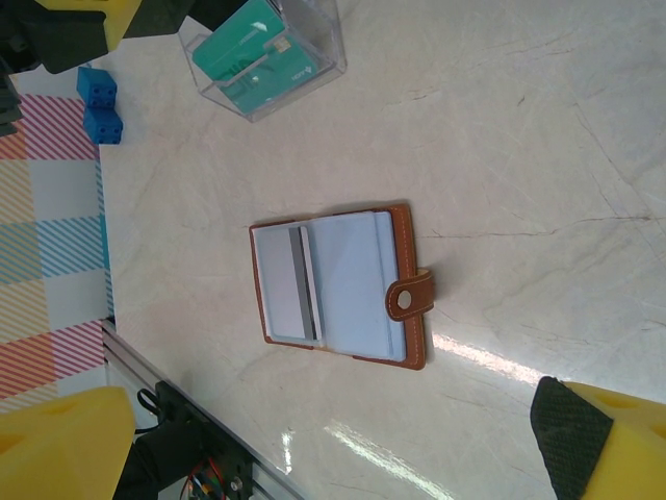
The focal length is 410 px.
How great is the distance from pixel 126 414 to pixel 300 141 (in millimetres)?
244

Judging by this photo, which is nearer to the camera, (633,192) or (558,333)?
(633,192)

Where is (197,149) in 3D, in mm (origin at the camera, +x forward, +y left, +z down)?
(400, 128, -100)

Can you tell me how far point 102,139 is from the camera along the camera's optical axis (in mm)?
503

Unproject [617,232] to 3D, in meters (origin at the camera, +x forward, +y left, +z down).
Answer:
(0.179, -0.128, -0.008)

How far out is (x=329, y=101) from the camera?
27.8cm

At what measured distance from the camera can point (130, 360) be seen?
620 mm

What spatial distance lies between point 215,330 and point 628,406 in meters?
0.400

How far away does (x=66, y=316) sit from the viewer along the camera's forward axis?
2.108 ft

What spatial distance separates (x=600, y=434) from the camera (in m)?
0.071

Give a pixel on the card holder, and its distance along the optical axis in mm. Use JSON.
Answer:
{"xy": [338, 286], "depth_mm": 284}

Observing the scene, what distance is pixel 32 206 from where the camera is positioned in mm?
580

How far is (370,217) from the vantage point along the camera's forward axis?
0.841 feet

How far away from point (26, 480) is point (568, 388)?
97mm

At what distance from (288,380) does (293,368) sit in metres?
0.016

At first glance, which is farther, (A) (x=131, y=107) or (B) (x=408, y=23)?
(A) (x=131, y=107)

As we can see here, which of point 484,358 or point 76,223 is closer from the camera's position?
point 484,358

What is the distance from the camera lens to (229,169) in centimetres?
36.9
